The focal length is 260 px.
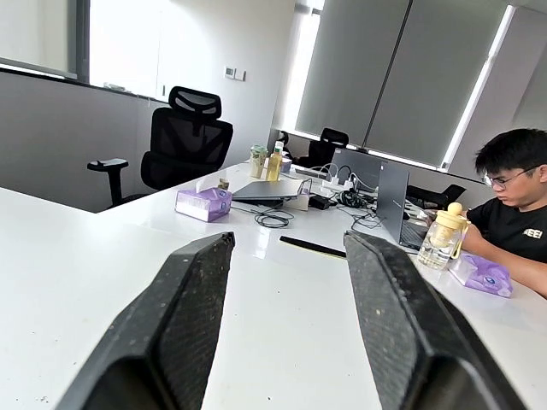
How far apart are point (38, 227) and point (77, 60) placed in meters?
1.490

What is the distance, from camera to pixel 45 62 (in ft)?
4.183

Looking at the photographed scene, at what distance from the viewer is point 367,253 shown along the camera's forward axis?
77 millimetres

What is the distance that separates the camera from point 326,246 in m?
0.685

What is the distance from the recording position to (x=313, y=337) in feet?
1.213

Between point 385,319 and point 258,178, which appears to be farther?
point 258,178

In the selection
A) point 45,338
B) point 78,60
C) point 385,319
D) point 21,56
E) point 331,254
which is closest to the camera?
point 385,319

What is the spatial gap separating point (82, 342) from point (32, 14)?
1.676 meters

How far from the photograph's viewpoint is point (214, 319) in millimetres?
80

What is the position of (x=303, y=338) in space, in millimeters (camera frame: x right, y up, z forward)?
(29, -163, 363)

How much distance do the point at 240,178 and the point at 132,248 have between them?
0.730 meters

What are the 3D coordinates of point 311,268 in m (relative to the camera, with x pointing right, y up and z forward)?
(0.062, -0.100, 0.555)

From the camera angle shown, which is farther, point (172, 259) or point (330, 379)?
point (330, 379)

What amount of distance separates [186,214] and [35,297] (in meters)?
0.359

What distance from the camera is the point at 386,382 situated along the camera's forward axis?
6.5 centimetres

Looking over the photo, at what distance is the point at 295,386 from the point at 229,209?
0.512m

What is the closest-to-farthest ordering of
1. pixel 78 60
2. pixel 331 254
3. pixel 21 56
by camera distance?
pixel 331 254
pixel 21 56
pixel 78 60

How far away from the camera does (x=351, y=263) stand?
93 mm

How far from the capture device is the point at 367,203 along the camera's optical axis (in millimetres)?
1237

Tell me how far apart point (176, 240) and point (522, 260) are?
38.75 inches

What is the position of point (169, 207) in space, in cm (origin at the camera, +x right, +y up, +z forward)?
(-29.2, 3.9, 66.8)

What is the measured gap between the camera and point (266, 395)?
10.85 inches

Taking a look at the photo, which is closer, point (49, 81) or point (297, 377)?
point (297, 377)
